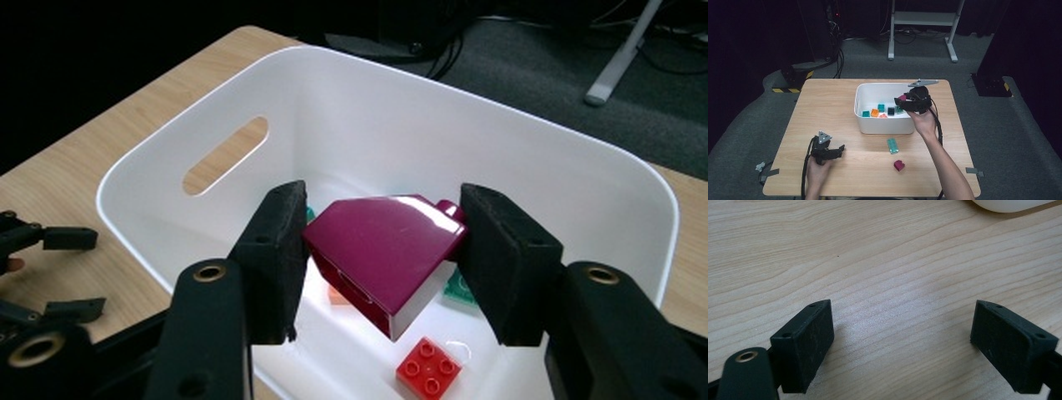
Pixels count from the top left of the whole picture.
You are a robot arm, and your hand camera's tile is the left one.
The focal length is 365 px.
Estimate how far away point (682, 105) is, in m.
1.312
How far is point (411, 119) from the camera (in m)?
0.252
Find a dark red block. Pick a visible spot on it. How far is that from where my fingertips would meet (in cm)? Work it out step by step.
Where the fingertips would meet: pixel (381, 220), depth ≈ 11.2 cm
Dark red block: pixel (384, 245), depth ≈ 9.2 cm
Ahead = object depth - fingertip depth = 9.2 - 11.2 = -2.0 cm
Right of the fingertips ≈ -0.1 cm
Down from the fingertips ≈ 0.5 cm
Total distance = √(ahead² + right² + down²) = √((-2.0)² + (-0.1)² + 0.5²) = 2.1 cm
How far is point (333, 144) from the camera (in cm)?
32.5
